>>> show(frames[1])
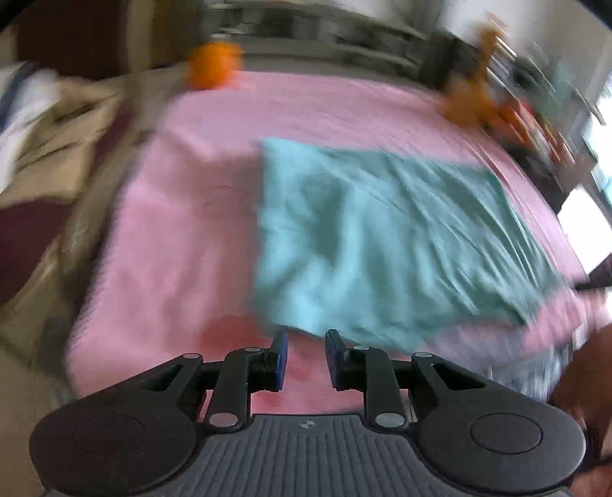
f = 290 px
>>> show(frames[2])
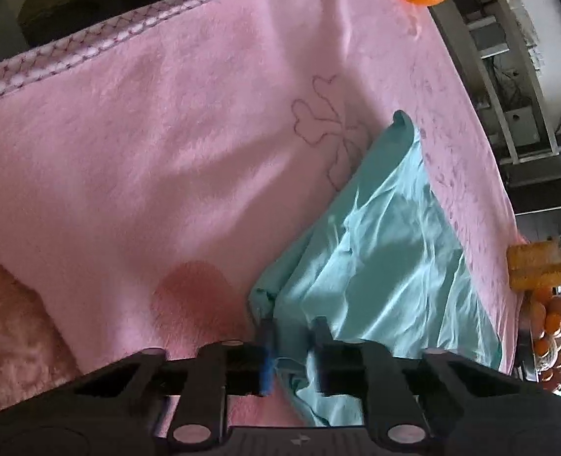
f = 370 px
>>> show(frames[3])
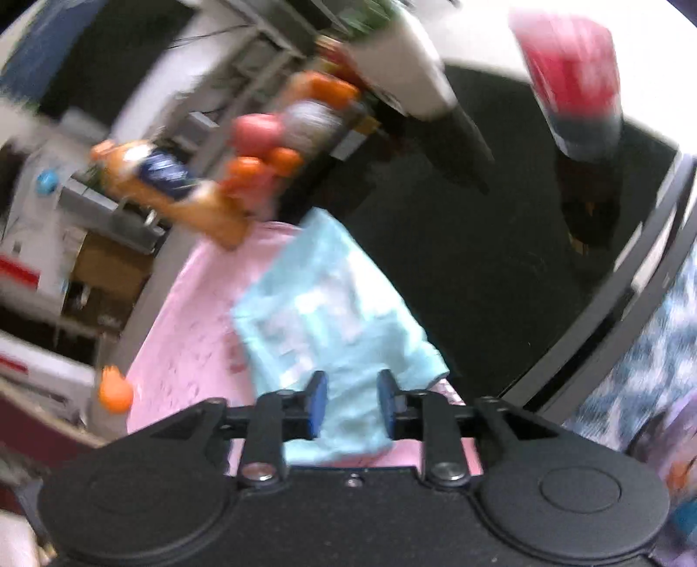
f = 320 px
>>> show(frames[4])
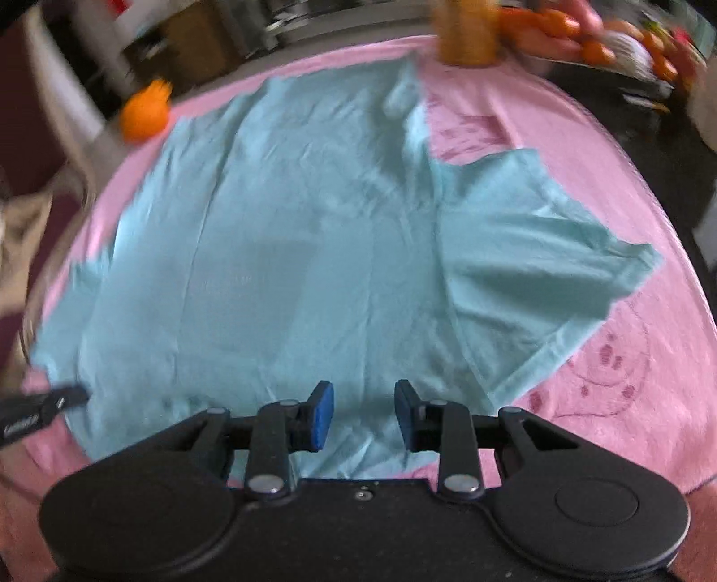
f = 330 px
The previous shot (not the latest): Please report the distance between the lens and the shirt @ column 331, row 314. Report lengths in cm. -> 31.0
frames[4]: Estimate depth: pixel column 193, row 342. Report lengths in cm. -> 21.6
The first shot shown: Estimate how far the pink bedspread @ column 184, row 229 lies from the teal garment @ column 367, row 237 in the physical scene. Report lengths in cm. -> 16.5
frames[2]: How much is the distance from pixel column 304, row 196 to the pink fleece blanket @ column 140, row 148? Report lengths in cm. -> 10.1
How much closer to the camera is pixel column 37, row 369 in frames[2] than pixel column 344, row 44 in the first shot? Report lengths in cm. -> 153.9
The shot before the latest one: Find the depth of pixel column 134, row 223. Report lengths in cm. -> 193.4
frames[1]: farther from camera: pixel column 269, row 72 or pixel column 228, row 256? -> pixel column 269, row 72
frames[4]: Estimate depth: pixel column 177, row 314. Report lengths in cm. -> 23.2
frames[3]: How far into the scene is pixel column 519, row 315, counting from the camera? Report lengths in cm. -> 21.8
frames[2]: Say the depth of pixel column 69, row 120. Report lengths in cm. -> 12.1
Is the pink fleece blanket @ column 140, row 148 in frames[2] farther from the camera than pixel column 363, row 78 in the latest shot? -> Nope
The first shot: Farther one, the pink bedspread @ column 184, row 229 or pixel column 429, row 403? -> pink bedspread @ column 184, row 229
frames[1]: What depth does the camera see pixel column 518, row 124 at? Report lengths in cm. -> 45.1
